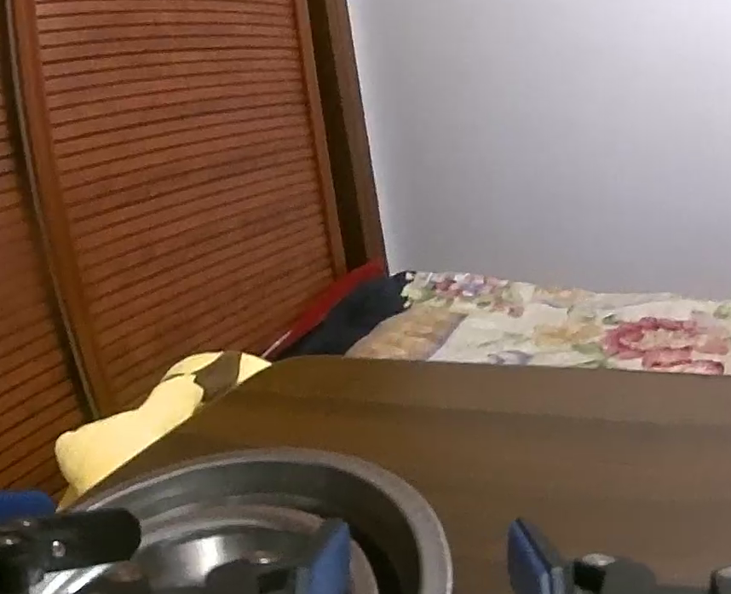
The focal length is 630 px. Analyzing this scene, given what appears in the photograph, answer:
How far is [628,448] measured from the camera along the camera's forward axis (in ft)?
1.10

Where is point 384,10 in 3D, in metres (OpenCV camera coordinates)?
(0.051, -1.140, 2.323)

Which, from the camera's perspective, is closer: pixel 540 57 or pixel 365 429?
pixel 365 429

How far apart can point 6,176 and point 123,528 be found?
0.83 metres

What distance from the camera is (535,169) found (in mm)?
2203

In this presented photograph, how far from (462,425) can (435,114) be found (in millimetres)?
2110

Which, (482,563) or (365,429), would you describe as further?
(365,429)

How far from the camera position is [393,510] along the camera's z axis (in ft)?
0.59

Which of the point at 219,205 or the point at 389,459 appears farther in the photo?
the point at 219,205

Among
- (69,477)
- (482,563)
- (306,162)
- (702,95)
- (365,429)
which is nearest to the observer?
(482,563)

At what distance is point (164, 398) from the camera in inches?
26.57

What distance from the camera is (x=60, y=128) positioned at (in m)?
0.87

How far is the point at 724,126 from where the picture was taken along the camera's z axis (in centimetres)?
179.2

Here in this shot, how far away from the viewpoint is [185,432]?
48.0cm

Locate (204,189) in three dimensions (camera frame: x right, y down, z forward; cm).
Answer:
(-30.1, -20.4, 114.3)

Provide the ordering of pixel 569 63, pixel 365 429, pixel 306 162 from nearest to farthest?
pixel 365 429
pixel 306 162
pixel 569 63

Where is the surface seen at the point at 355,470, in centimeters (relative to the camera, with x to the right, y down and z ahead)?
(-0.4, 5.7, 20.6)

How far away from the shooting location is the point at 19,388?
846mm

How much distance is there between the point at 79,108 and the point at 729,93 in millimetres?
1872

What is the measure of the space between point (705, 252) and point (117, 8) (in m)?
1.90

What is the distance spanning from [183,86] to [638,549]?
1.08 meters

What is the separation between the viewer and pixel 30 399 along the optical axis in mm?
859

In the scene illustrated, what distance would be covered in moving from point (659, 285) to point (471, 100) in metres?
0.96
